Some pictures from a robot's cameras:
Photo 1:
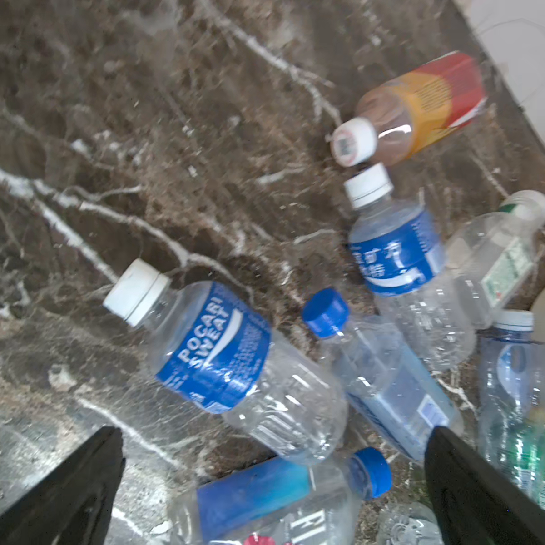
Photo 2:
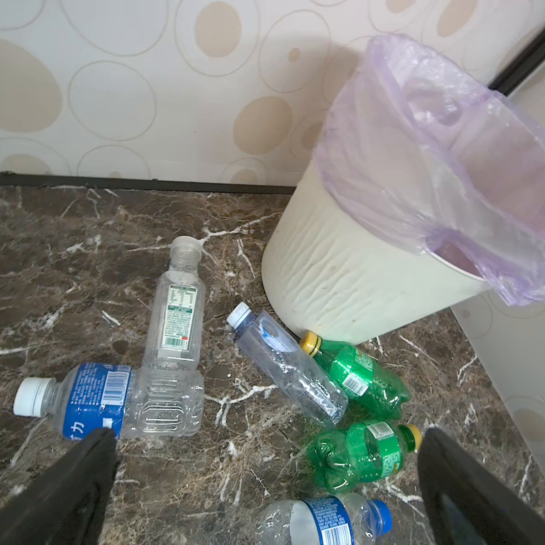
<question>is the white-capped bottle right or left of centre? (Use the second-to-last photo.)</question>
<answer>right</answer>
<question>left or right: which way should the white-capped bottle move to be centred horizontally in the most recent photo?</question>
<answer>right</answer>
